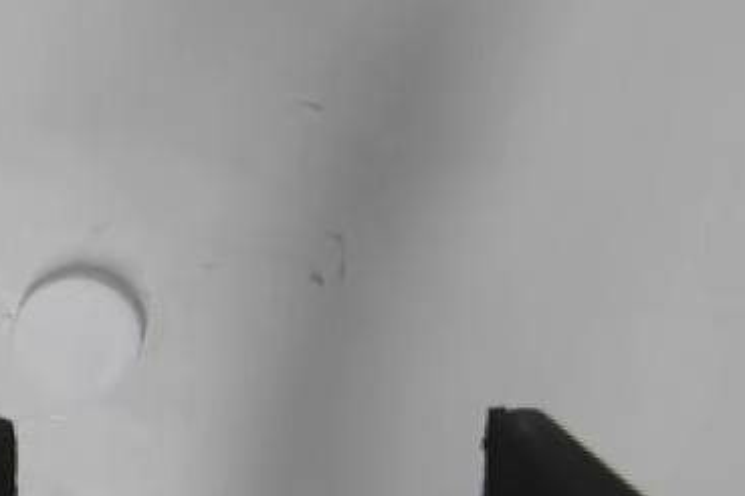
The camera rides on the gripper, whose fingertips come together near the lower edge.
The distance separating the cap from the fingertips is 19.4 centimeters.
